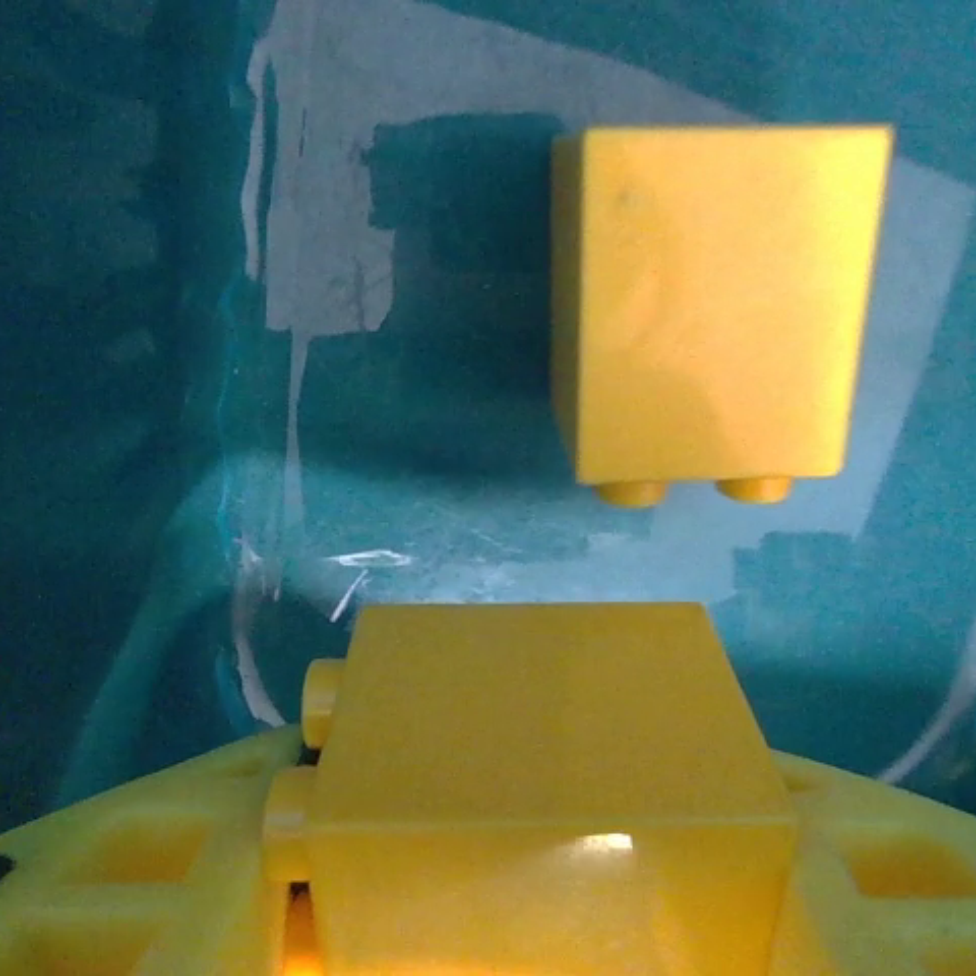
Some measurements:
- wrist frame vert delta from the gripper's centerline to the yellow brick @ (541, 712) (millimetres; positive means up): +20
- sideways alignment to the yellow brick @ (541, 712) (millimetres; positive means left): -2
